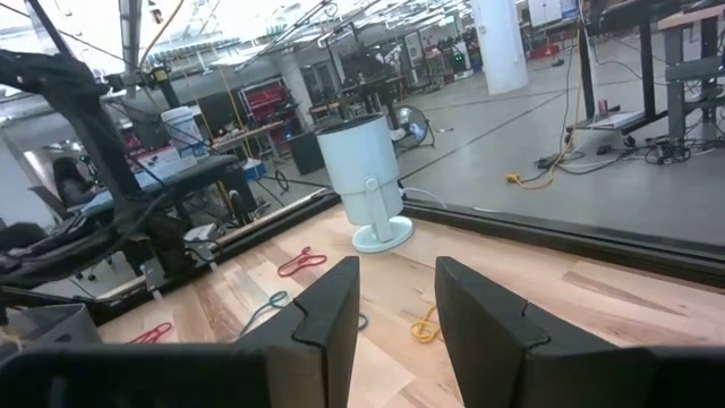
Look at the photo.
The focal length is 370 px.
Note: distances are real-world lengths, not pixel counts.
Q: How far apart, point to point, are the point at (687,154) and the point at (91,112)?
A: Approximately 3.18 m.
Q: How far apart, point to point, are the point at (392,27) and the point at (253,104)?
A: Approximately 1.96 m.
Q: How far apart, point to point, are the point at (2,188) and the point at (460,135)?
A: Approximately 4.77 m.
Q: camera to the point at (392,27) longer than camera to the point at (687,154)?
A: Yes.
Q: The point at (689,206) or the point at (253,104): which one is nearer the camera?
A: The point at (689,206).
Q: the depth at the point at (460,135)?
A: Approximately 4.58 m.
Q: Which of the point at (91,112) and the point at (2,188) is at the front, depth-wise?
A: The point at (91,112).
